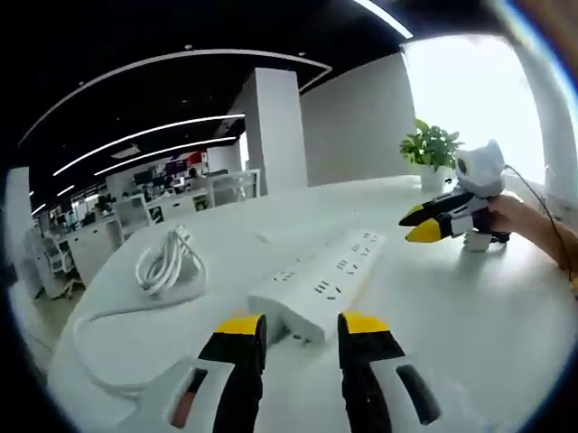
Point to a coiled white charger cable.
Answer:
[168, 263]

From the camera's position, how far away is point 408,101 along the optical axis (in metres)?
1.72

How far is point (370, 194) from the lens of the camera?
0.73 m

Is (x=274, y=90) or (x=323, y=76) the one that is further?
(x=323, y=76)

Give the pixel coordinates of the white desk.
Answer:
[470,325]

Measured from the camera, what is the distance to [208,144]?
4910 mm

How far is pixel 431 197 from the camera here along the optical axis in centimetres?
61.2

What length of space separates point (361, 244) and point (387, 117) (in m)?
2.58

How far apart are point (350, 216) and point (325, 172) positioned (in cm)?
308.7

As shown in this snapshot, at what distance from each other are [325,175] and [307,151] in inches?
27.84

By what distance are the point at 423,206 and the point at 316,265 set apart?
20.6 cm

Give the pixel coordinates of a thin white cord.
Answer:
(101, 315)

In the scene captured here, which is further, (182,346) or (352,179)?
(352,179)

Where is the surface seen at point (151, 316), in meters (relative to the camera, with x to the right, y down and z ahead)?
(-0.184, 0.116, 0.167)

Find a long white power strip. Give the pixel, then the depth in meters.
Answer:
(318,285), 0.175 meters

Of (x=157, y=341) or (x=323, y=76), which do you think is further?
(x=323, y=76)

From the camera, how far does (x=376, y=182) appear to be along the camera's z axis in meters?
1.06

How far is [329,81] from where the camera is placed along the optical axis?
8.642 ft

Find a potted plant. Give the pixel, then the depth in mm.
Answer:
[435,152], 676 mm

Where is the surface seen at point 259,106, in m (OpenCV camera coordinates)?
(-0.531, -1.681, 2.311)

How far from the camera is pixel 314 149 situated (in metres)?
3.46

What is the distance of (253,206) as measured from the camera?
737 millimetres
